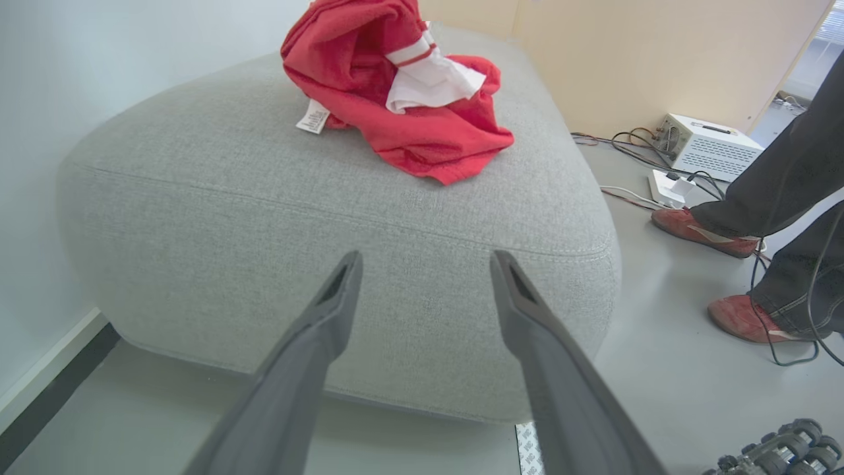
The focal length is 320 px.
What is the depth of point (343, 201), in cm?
25.7
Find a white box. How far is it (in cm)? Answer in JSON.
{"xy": [709, 146], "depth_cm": 110.6}
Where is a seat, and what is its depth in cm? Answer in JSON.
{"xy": [263, 197], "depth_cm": 25.3}
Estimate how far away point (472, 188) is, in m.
0.274
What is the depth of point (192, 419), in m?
0.387
